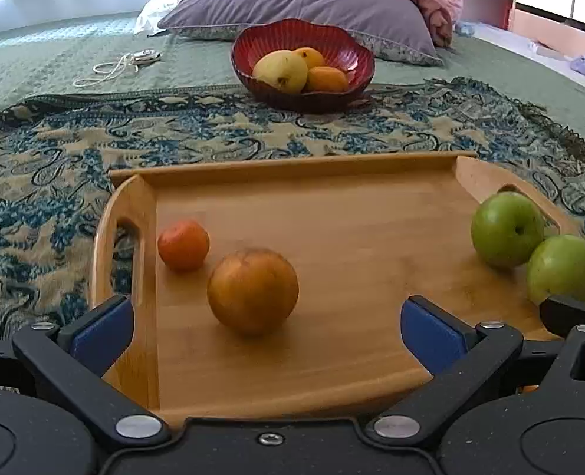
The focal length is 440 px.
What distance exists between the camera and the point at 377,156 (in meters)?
0.42

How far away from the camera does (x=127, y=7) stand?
4.692 ft

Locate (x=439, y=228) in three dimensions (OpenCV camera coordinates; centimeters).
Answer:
(12.4, -0.6, 35.8)

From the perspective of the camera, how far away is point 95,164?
418 mm

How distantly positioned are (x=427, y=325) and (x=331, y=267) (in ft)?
0.63

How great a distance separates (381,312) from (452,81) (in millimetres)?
653

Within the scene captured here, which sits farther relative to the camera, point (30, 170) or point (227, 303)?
point (30, 170)

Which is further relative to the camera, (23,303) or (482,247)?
(482,247)

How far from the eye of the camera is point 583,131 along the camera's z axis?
63.7 cm

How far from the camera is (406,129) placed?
545mm

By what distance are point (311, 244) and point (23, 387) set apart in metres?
0.26

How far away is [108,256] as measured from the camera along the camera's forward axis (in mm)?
257

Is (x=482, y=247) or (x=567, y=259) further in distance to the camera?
(x=482, y=247)

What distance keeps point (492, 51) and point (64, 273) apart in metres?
1.25

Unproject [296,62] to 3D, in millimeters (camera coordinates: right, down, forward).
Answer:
(8, -242, 577)

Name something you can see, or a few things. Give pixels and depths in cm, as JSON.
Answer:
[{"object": "large round orange fruit", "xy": [253, 291], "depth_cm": 23.2}, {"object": "rectangular bamboo tray", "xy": [331, 198], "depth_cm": 38.5}]

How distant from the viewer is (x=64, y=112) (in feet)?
1.71

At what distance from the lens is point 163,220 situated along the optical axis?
345 millimetres
